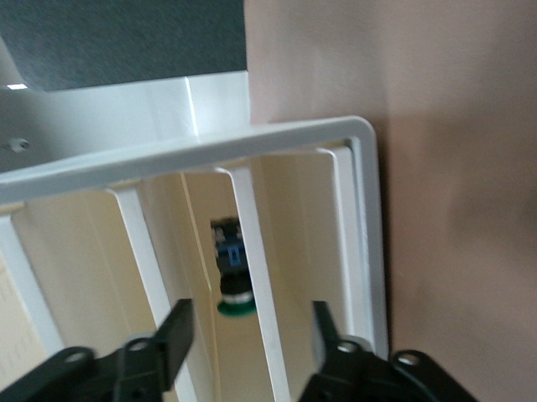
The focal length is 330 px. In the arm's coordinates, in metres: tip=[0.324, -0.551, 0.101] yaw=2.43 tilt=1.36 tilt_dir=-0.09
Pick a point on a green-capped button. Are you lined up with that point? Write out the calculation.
Green-capped button: pixel (232, 284)
Where the gripper would land, going straight down: (433, 279)
Offset right in the image: about -0.069 m
Offset up in the image: about -0.053 m
Image right, in the arm's axes = (cos(yaw), sin(yaw)) = (cos(2.43), sin(2.43)) = (-0.757, 0.653)
Image up, in the arm's axes = (-sin(yaw), cos(yaw)) = (-0.653, -0.757)
Move = offset right * image right + offset up * image up = -0.069 * (-0.757, 0.653) + (-0.053) * (-0.653, -0.757) = (0.087, -0.005) m
New position = tip + move = (0.324, -0.551) + (0.087, -0.005) = (0.411, -0.556) m
Length of the move = sqrt(0.087^2 + (-0.005)^2) = 0.087 m
Lined up (within 0.02 m)? 0.087 >= 0.02, so no
